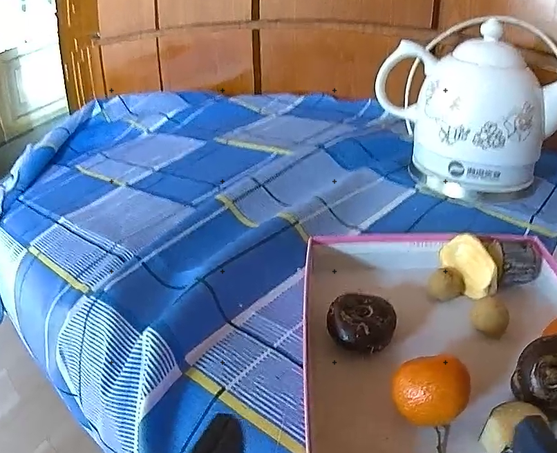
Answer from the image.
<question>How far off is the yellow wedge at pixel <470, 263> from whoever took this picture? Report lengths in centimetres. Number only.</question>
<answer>28.1</answer>
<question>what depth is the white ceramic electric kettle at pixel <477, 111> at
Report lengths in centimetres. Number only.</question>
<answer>38.6</answer>
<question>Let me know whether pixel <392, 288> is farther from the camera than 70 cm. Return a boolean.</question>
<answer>false</answer>
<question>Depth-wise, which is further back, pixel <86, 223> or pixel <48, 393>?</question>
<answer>pixel <48, 393></answer>
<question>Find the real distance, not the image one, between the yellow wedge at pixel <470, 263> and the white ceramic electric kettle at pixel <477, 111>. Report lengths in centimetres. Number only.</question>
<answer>19.0</answer>
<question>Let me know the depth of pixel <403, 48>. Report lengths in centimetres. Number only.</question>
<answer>44.0</answer>
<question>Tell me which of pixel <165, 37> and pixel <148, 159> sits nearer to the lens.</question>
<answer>pixel <148, 159></answer>
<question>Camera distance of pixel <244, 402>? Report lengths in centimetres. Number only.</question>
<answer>23.1</answer>
